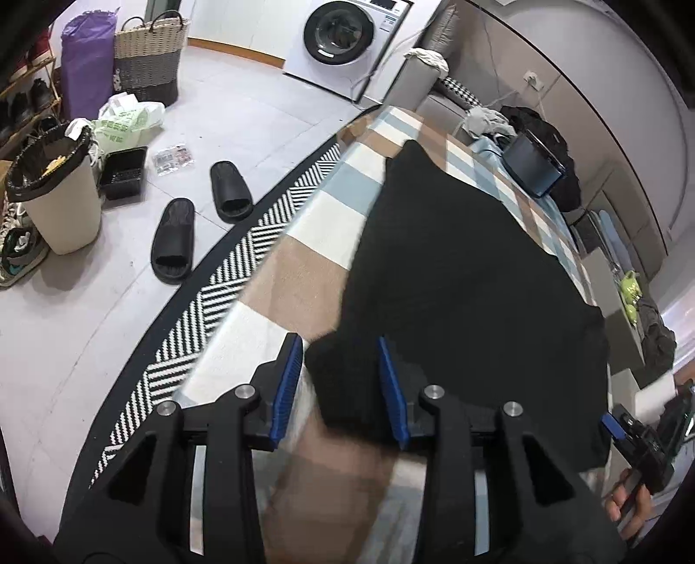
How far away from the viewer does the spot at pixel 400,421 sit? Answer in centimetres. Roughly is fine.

7

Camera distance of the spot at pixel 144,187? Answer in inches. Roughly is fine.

32

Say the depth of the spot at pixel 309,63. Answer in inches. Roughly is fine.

67

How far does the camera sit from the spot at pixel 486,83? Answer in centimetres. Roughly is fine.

173

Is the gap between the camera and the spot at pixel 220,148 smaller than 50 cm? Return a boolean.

false

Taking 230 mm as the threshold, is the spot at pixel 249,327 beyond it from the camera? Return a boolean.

false

